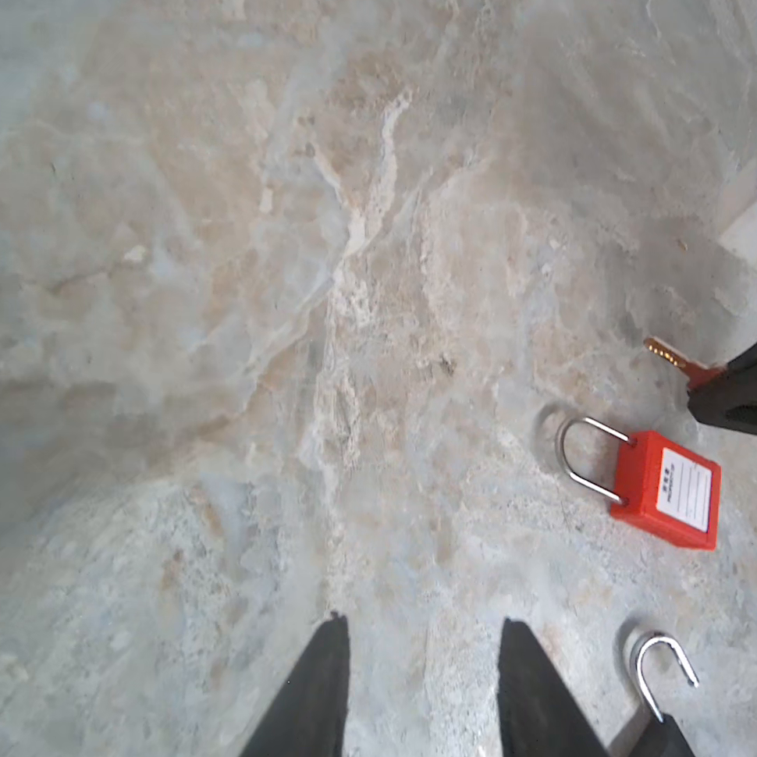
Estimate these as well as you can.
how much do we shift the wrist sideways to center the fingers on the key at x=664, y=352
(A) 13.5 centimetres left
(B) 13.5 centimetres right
(B)
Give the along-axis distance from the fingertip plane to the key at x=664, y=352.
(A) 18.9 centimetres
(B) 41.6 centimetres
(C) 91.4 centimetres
(A)
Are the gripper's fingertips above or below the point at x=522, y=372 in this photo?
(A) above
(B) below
(B)
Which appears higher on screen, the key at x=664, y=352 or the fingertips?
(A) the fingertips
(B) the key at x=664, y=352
(B)
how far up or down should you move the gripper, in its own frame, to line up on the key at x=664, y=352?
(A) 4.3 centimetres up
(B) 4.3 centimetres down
(B)
